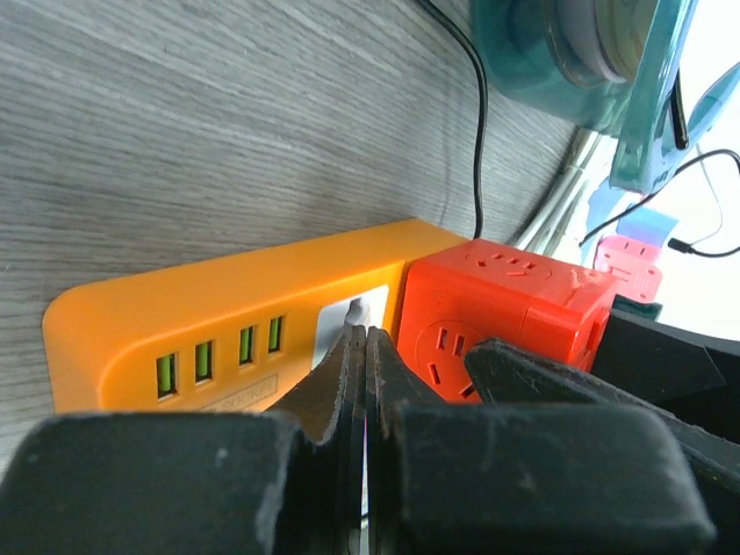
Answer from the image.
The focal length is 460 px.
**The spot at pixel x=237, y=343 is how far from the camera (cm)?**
11.4

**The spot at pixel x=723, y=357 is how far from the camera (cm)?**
16.3

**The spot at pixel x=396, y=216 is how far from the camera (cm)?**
20.3

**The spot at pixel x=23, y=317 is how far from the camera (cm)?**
10.4

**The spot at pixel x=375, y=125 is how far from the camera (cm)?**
17.0

